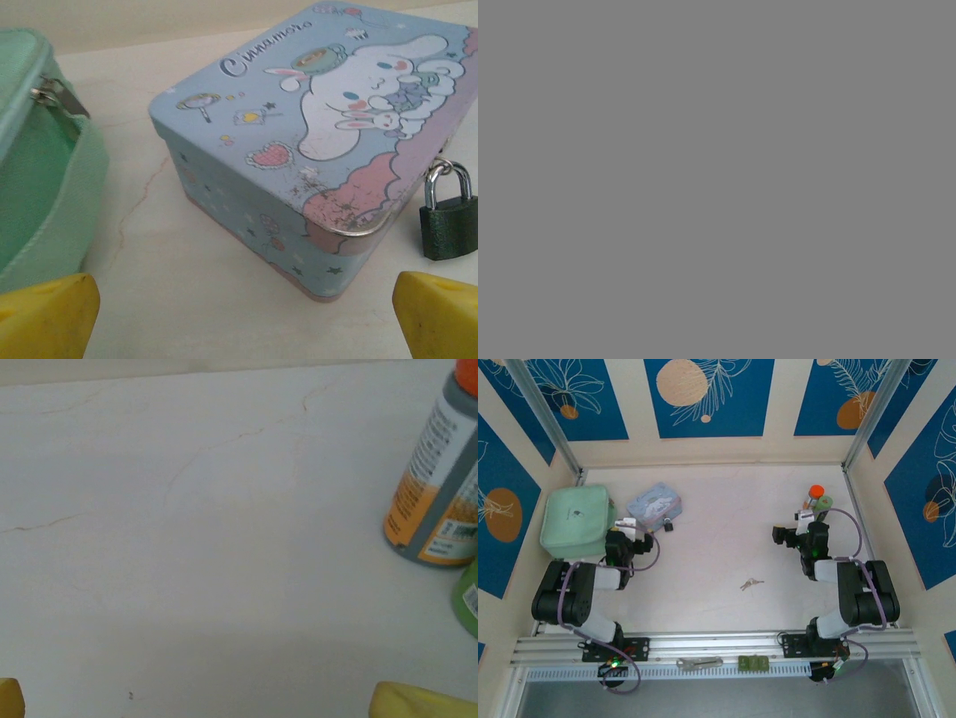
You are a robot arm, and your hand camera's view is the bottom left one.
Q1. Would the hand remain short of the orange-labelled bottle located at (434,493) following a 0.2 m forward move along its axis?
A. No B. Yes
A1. A. No

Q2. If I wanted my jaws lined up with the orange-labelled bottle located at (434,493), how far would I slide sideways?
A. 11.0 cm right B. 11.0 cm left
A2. A. 11.0 cm right

